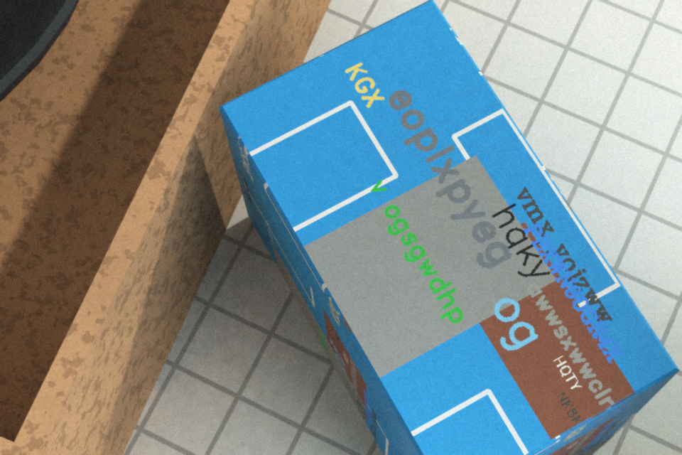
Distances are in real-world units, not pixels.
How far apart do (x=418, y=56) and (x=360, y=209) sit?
4.4 centimetres

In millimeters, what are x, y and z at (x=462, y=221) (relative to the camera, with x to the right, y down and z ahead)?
(30, -1, 304)

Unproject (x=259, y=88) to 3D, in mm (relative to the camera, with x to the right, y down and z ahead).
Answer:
(-21, -35, 317)

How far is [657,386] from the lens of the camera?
29.8 cm

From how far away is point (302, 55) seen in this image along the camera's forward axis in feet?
1.335

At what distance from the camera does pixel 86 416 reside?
319 millimetres

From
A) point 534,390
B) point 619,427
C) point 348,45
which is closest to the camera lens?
point 534,390

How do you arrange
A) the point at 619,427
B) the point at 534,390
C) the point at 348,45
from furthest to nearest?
1. the point at 619,427
2. the point at 348,45
3. the point at 534,390

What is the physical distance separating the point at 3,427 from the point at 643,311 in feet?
0.640

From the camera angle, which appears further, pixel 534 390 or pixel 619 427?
pixel 619 427

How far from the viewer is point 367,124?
31.3cm

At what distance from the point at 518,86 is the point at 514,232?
0.375 ft

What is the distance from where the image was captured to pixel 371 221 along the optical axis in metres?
0.304

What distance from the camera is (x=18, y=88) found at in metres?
0.406

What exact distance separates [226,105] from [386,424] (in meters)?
0.091

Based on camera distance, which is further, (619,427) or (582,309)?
(619,427)

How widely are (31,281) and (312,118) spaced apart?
0.120 meters

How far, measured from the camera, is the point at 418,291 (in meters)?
0.298

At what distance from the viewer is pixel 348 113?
0.314 m

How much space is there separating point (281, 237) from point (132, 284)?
0.137ft

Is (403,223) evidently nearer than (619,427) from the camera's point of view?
Yes

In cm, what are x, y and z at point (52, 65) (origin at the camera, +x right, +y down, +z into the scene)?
(-9.5, -5.3, 40.8)

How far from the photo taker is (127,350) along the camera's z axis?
333 millimetres
